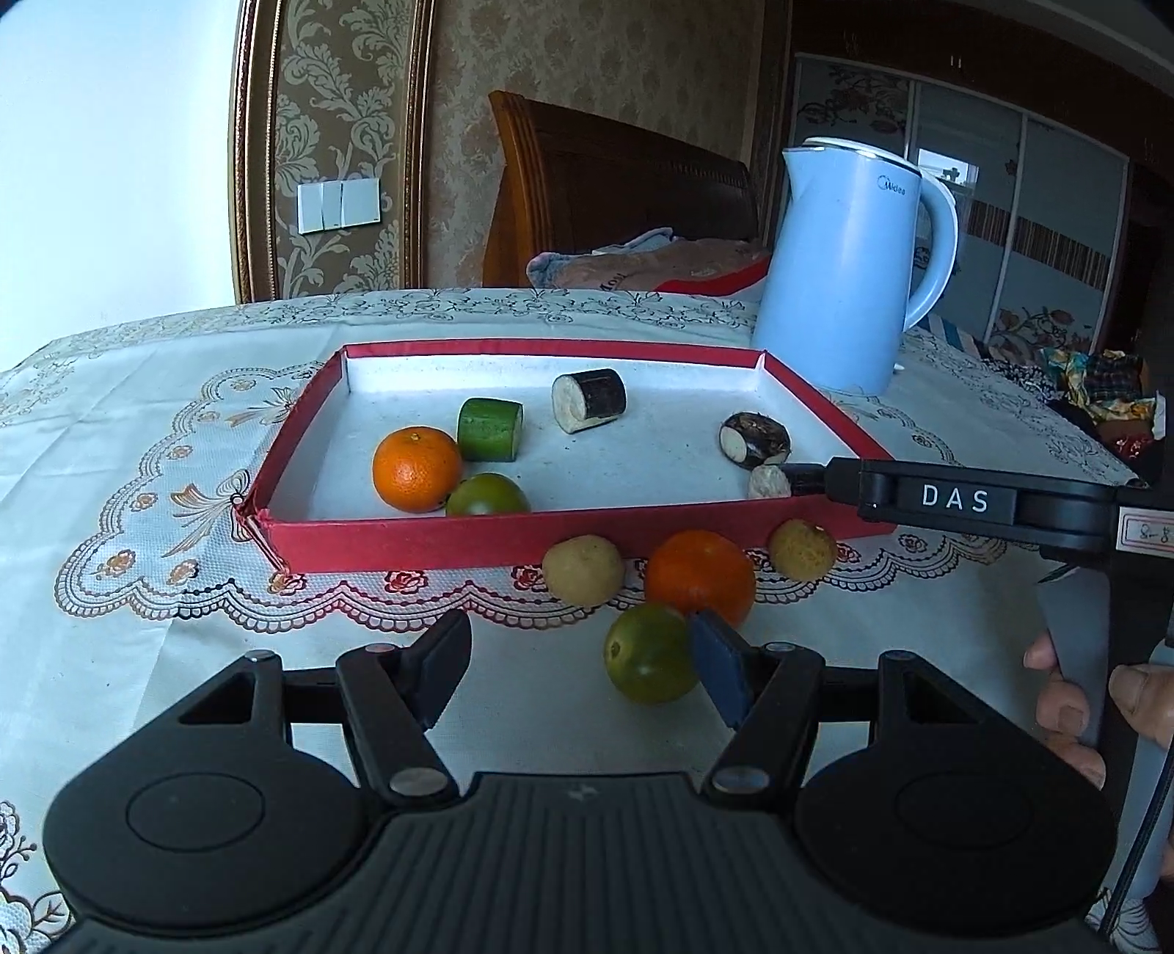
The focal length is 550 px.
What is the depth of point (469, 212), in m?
1.162
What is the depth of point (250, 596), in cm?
19.8
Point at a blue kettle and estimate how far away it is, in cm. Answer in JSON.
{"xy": [837, 310], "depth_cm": 43.8}
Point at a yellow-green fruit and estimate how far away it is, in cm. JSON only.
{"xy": [585, 568], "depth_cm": 20.3}
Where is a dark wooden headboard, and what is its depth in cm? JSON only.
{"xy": [585, 180], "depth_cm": 129.5}
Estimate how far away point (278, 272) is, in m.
0.789
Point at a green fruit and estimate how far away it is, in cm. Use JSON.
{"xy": [646, 647], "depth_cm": 17.0}
